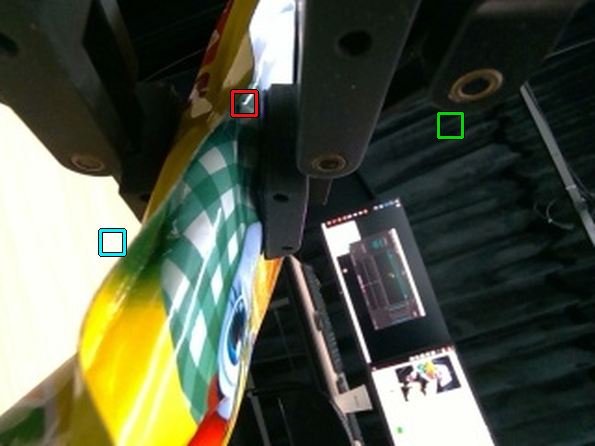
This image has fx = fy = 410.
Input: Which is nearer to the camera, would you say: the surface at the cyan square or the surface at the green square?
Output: The surface at the cyan square.
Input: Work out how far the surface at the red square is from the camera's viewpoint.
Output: 0.08 meters.
